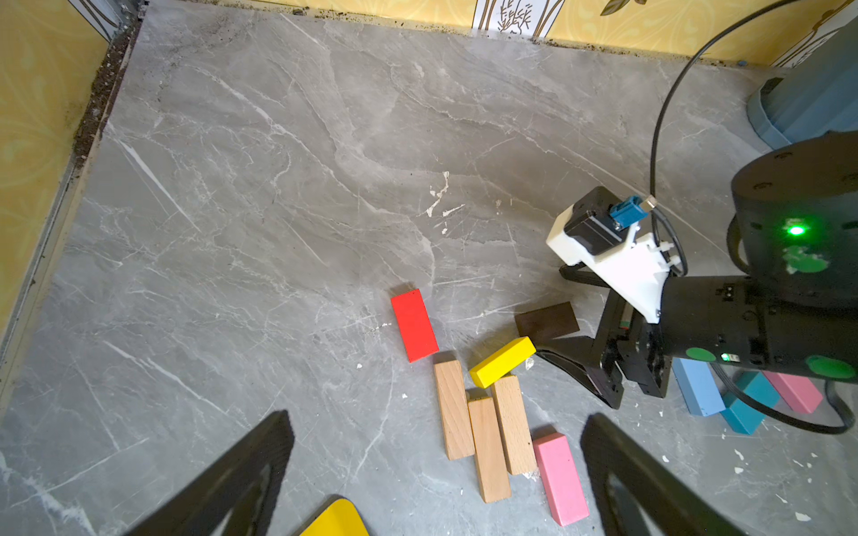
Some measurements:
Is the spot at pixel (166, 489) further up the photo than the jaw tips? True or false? False.
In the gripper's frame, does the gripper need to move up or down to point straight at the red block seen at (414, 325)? Down.
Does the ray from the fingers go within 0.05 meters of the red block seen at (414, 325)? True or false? false
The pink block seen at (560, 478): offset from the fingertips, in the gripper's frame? 4.5 inches to the right, 7.6 inches down, 3.6 inches forward.
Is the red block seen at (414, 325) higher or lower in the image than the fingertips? Higher.
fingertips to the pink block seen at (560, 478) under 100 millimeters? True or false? false
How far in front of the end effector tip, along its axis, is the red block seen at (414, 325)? Roughly 6.6 inches.
